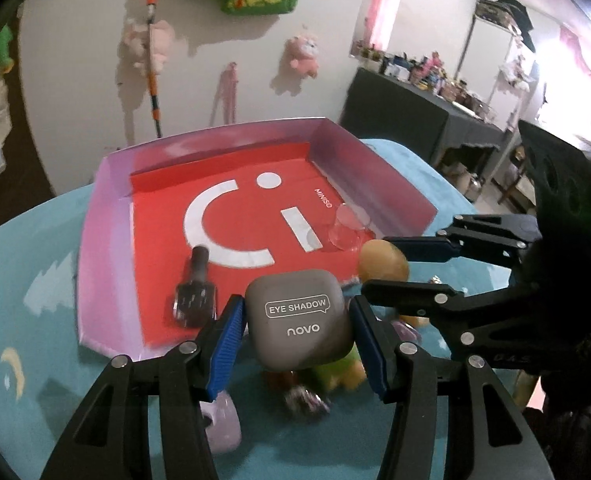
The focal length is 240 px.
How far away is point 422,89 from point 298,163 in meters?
1.461

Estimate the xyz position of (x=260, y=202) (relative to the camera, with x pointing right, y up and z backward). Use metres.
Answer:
(-0.041, 0.045, -0.284)

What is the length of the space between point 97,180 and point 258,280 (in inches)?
8.10

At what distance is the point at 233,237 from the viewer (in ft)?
0.803

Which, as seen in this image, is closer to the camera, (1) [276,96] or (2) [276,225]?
(2) [276,225]

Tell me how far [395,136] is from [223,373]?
4.463 ft

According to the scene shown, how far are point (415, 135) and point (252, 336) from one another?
1.262 m

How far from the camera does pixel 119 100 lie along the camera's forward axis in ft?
2.418

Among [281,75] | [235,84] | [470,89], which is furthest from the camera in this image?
[470,89]

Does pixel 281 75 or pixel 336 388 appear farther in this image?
pixel 281 75

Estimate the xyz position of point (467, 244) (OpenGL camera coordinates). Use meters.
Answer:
(0.118, -0.003, -0.136)

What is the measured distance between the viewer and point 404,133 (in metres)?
1.093

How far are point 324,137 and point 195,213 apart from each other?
21.9 cm

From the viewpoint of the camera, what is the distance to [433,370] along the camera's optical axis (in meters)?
0.061

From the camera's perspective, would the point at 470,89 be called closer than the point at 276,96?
No

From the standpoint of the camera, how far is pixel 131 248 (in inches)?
8.29

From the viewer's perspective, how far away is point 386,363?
0.228ft

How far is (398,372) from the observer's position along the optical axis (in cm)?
6.8

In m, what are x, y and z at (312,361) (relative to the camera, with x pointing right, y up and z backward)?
(0.007, -0.054, -0.097)

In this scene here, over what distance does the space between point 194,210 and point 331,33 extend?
1332 millimetres

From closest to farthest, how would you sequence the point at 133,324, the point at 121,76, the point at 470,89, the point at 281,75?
1. the point at 133,324
2. the point at 121,76
3. the point at 281,75
4. the point at 470,89

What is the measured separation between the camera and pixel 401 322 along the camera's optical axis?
19.3 centimetres

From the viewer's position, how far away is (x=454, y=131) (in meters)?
0.948
